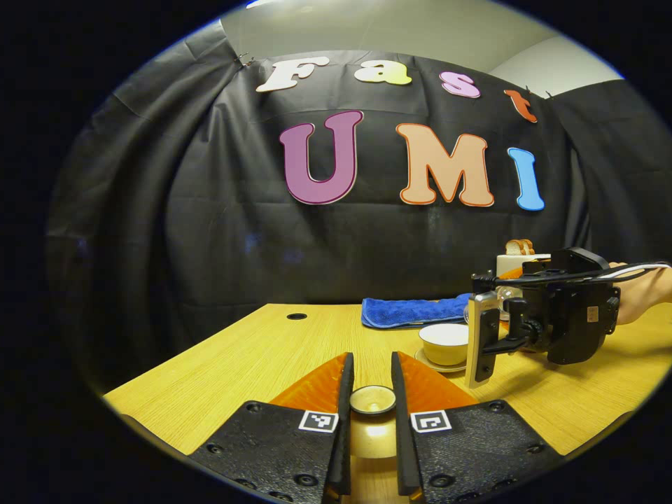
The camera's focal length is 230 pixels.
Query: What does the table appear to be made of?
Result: The table appears to be made of wood.
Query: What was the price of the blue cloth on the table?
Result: The photo cannot show its price.
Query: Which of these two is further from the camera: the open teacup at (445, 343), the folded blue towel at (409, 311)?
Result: the folded blue towel
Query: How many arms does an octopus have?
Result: An octopus has eight arms.
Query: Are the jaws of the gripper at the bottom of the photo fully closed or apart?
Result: They are apart.
